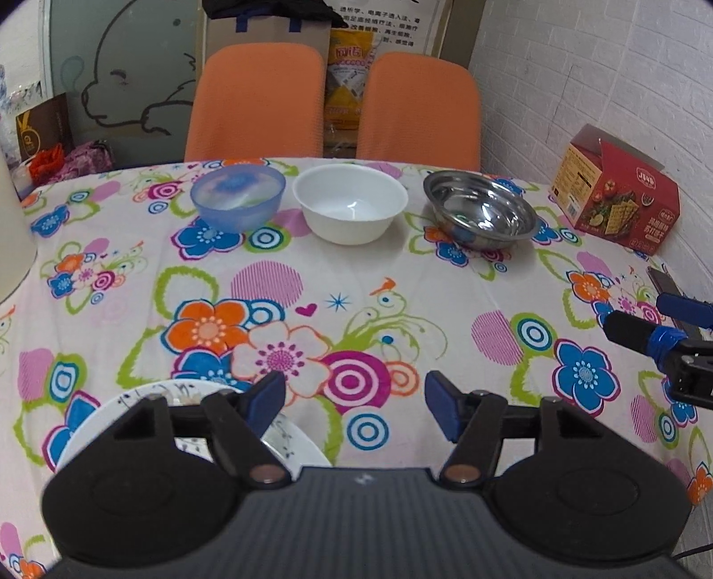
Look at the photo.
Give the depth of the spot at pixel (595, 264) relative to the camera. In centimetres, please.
39.1
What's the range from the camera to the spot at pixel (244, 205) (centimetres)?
35.1
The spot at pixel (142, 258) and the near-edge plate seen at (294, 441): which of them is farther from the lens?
spot at pixel (142, 258)
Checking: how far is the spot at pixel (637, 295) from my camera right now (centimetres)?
36.4
